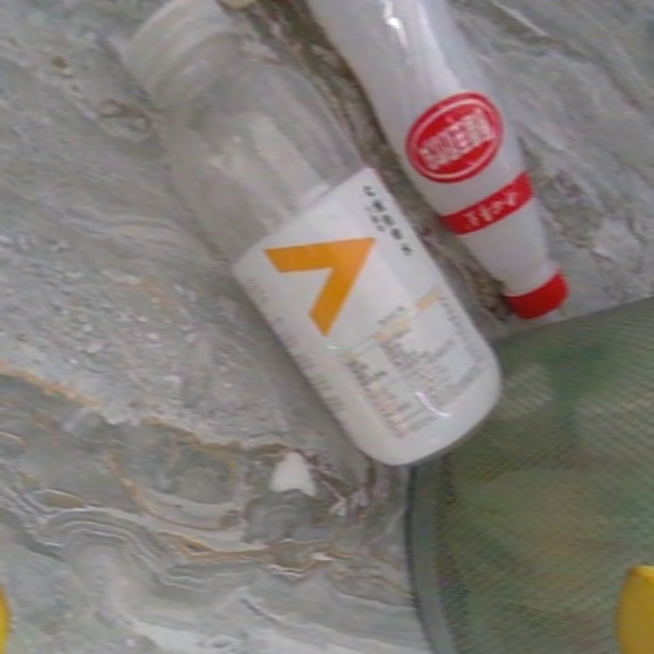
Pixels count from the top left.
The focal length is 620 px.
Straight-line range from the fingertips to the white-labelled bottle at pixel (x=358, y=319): 5.4 inches.
